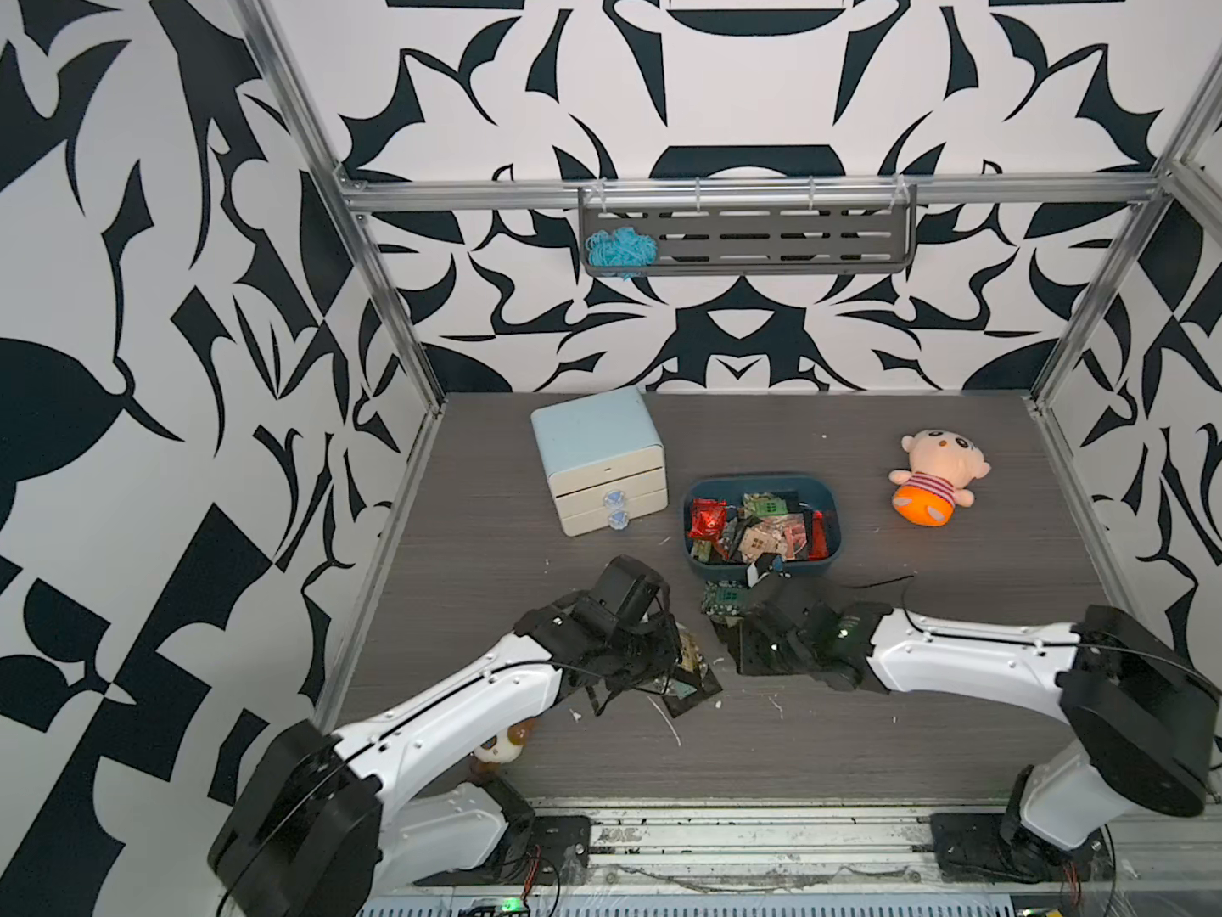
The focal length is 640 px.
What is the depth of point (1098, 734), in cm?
44.1
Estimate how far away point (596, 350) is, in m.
1.188
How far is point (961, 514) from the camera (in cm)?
100.6
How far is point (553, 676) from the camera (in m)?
0.561
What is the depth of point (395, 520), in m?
1.112
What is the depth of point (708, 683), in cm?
87.8
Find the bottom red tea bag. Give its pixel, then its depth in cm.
(818, 552), 99.7 cm
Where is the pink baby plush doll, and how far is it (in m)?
(944, 464), 1.025 m
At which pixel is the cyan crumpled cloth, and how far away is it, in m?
(620, 251), 0.921 m
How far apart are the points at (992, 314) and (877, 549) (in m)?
0.476
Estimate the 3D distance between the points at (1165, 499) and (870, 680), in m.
0.638
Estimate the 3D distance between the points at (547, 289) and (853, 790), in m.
0.881
